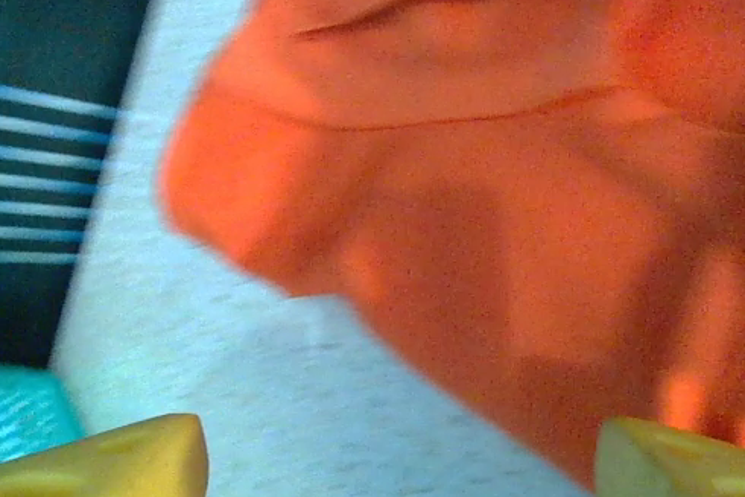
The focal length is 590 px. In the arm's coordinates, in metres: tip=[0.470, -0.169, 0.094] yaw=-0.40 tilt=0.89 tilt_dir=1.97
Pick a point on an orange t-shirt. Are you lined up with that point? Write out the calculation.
Orange t-shirt: at (511, 142)
Spot straight below the gripper: (587, 393)
Offset right in the picture ≈ -0.017 m
Offset up in the picture ≈ 0.064 m
Picture right, in the arm's axes = (cos(yaw), sin(yaw)) = (cos(-0.40), sin(-0.40)) = (0.921, -0.389)
Picture up, in the arm's axes = (-sin(yaw), cos(yaw)) = (0.389, 0.921)
Move = offset right × picture right + offset up × picture up = -0.017 × (0.921, -0.389) + 0.064 × (0.389, 0.921) = (0.009, 0.066) m
New position = tip + move = (0.470, -0.169) + (0.009, 0.066) = (0.479, -0.103) m
Distance to move = √(0.009² + 0.066²) = 0.067 m
Lined up (within 0.02 m)? 0.067 ≥ 0.02, so no
